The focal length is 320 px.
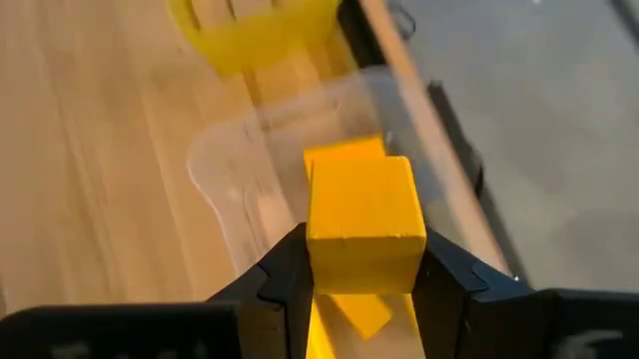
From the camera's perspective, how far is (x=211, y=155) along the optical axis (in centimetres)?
27.0

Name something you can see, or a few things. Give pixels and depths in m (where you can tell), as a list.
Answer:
- clear tub [250,189]
- yellow cube [361,221]: 0.082 m

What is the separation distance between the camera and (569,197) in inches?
30.78

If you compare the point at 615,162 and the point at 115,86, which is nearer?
the point at 115,86

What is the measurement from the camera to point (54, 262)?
0.250m

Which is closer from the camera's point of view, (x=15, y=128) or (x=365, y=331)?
(x=365, y=331)

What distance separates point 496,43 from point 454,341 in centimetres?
106.7

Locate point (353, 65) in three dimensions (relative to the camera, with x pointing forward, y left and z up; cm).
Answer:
(28.9, -2.6, 10.3)

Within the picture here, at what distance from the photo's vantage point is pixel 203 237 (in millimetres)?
256

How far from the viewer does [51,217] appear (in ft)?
0.846

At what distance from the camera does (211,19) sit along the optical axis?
298 mm

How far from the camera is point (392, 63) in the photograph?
28.2 centimetres

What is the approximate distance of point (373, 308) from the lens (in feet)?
0.745

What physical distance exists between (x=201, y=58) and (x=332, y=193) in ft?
0.841

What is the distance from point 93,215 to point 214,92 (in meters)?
0.141

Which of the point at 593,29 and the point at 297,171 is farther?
the point at 593,29

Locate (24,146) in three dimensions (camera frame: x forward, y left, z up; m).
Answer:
(0.270, 0.254, 0.029)

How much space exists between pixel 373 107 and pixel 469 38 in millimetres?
784
